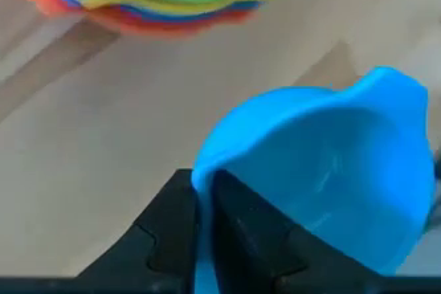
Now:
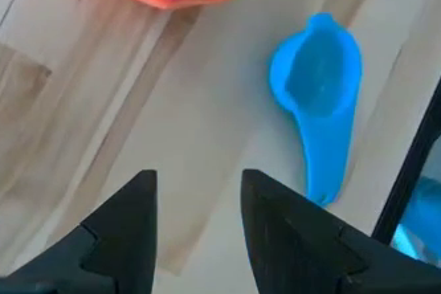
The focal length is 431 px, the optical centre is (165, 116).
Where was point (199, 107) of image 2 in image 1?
[81, 149]
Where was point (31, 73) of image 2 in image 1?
out of view
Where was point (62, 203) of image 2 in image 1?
out of view
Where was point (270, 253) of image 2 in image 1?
on the gripper
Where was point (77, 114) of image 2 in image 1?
out of view
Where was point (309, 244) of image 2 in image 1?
on the gripper
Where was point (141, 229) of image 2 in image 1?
on the gripper
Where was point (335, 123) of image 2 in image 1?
hidden
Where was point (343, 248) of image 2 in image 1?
on the gripper
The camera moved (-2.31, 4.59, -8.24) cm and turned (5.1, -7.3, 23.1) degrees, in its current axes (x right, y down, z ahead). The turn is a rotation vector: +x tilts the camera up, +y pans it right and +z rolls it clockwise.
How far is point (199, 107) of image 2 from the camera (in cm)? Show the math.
Match in image 1: (81, 149)
Lens distortion: small
With the camera's turn undone = (81, 149) rotated by (-5.1, 7.3, -23.1) degrees = (162, 206)
Parallax in y = 206 − 107 = 99 px
Pixels from centre = 206 − 116 = 90 px
Depth = (focal length × move down − pixels from centre × move ahead) ÷ parallax = (431 × 4.59 − 90 × (-8.24)) ÷ 99 = (1978.29 − (-741.6)) ÷ 99 = 2719.89 ÷ 99 = 27.5 cm
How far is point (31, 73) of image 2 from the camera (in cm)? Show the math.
Match in image 1: out of view, so can't triangulate
Depth by eye ≈ 23.7 cm
